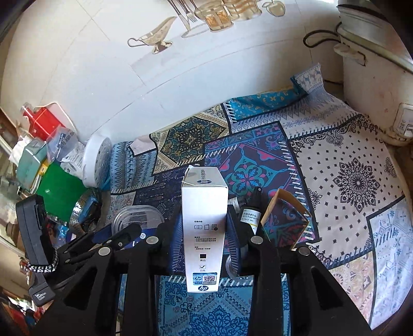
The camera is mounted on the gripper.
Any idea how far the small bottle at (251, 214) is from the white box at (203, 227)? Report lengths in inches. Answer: Just about 5.0 inches.
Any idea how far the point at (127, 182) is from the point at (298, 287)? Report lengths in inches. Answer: Just about 20.5 inches.
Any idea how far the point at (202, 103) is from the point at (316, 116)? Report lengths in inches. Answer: Just about 11.6 inches.
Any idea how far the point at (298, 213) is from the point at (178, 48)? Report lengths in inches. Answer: Just about 15.9 inches.
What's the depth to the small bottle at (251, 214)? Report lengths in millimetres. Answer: Around 213 millimetres.
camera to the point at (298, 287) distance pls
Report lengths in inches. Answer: That's 1.8 inches.
